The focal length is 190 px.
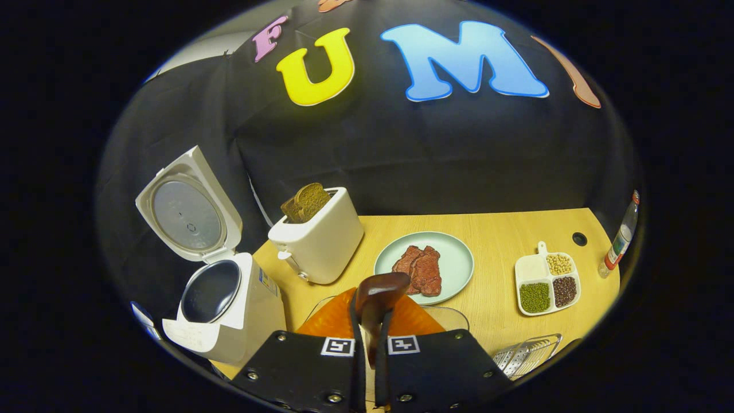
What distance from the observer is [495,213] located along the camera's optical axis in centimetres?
41.1

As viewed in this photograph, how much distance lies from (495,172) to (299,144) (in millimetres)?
564

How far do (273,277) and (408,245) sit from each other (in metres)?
0.376

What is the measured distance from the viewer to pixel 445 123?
0.337m

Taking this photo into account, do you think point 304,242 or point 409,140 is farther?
point 409,140

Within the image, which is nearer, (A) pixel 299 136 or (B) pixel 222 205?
(B) pixel 222 205

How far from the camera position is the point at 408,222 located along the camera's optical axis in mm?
509

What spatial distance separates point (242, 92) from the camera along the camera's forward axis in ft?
1.452

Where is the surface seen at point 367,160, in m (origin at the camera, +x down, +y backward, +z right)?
(-0.149, -0.481, -0.003)

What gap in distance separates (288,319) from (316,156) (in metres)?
0.507

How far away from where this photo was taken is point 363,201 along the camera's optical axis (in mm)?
568

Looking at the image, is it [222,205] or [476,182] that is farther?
[476,182]

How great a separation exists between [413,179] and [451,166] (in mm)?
109

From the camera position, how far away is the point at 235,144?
588mm

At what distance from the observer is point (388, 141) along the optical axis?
42.6cm

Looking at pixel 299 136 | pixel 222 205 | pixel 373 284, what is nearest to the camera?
pixel 373 284

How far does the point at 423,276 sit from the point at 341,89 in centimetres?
53.4

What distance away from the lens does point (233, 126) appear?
0.541 metres

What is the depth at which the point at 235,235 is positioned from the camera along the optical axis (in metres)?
0.276

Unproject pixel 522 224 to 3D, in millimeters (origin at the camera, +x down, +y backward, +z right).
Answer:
(42, -338, 383)

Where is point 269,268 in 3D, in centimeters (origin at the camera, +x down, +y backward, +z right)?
(19.9, -47.1, -29.7)

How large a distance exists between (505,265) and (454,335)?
1.069 ft

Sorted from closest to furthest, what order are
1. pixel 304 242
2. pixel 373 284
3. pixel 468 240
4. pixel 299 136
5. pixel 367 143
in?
pixel 373 284 < pixel 304 242 < pixel 468 240 < pixel 367 143 < pixel 299 136
